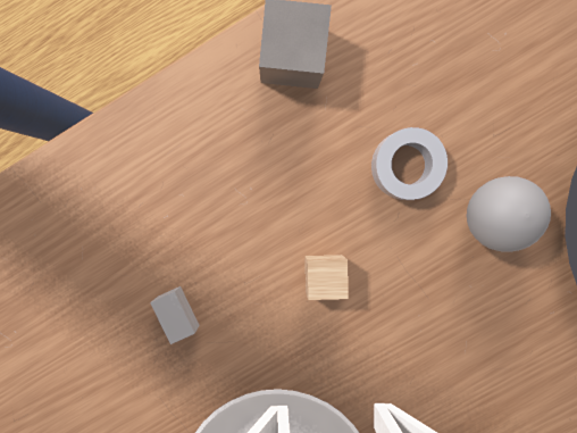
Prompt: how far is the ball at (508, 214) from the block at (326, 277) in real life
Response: 13.6 cm

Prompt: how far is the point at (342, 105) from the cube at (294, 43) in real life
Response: 6.9 cm

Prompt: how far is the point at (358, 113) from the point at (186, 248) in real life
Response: 17.7 cm

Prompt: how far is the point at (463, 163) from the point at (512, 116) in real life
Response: 5.2 cm

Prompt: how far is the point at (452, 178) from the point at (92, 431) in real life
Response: 37.1 cm

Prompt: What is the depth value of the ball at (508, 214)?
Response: 33.7 cm

